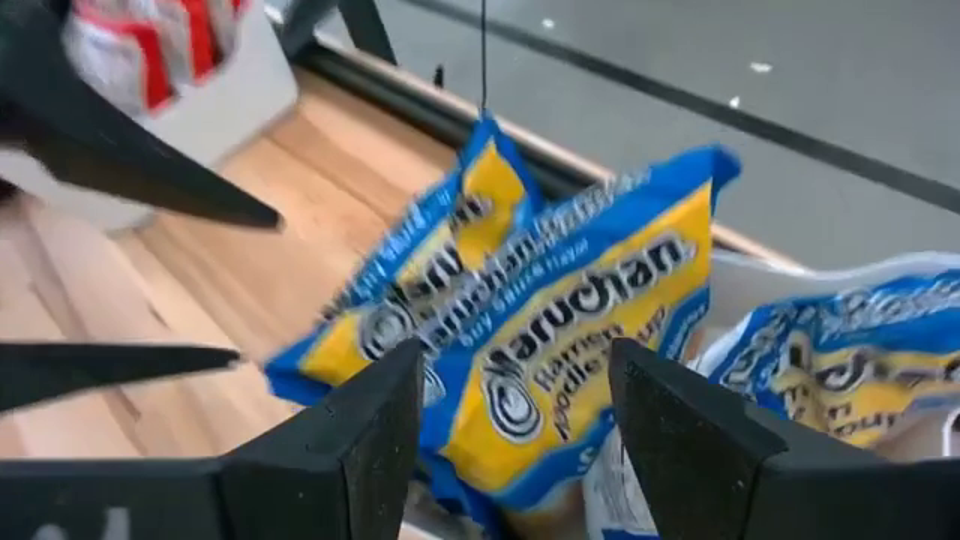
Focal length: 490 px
Lining my fingers up with the blue-yellow Maruchan packet located at (x=881, y=345) takes a sideways move of 13.0 centimetres right.
The blue-yellow Maruchan packet located at (x=881, y=345) lies ahead of the gripper tips, along the gripper axis, by 5.4 centimetres.
